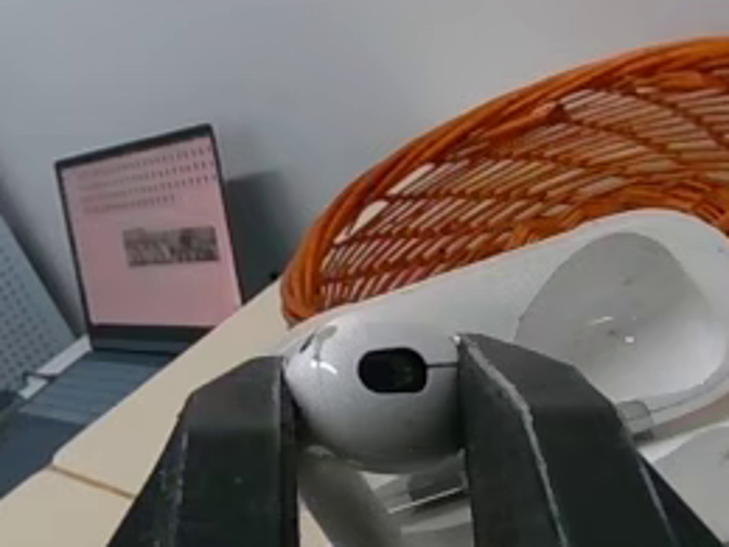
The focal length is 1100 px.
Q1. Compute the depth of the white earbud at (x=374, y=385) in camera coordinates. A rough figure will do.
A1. 4 inches

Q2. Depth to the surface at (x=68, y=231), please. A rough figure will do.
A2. 50 inches

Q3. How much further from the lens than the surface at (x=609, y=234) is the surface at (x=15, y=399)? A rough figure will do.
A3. 44 inches

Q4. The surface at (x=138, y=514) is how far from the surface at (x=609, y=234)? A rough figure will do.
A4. 3 inches

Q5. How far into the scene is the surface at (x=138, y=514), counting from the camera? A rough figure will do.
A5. 3 inches

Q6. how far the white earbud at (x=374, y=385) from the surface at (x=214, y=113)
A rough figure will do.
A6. 38 inches

